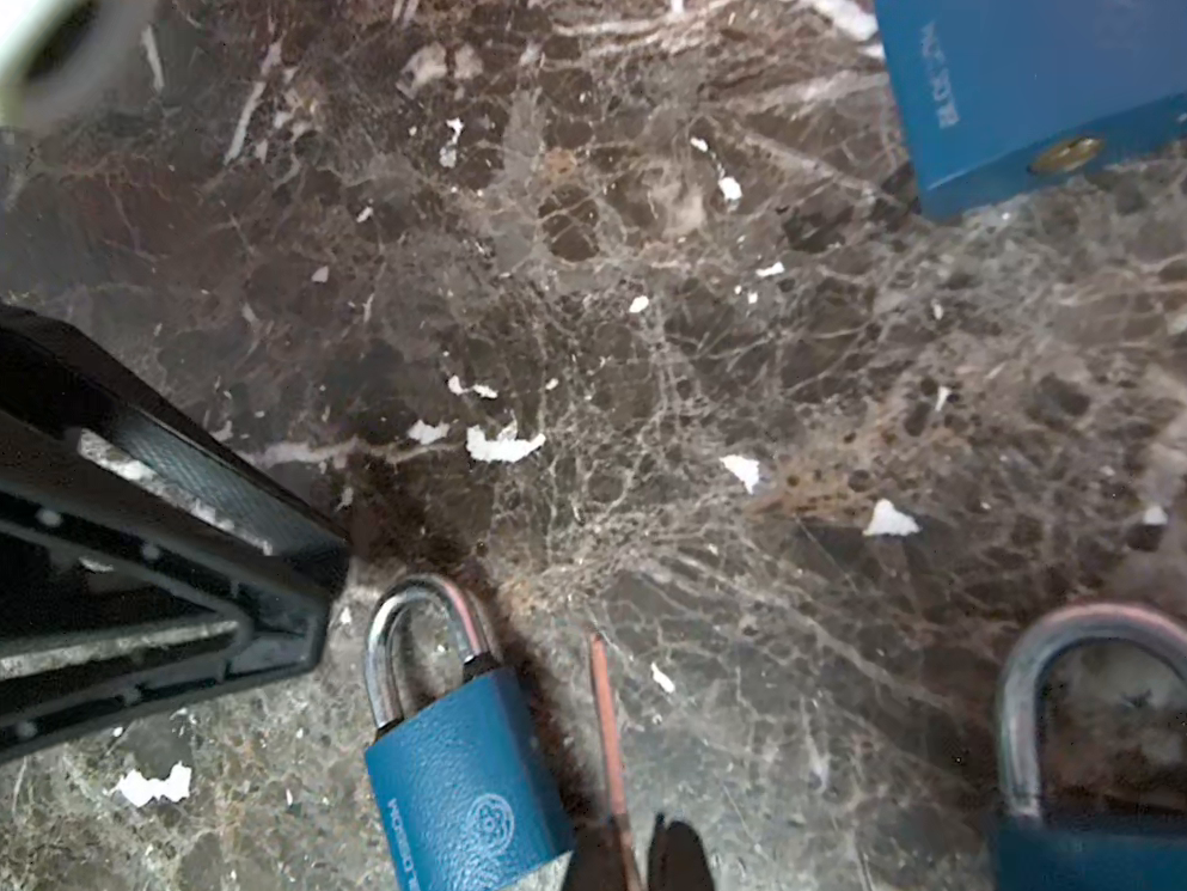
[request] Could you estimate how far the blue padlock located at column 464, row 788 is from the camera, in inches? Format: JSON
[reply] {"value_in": 6.1}
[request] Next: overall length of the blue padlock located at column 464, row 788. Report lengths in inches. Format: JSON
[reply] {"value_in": 2.4}
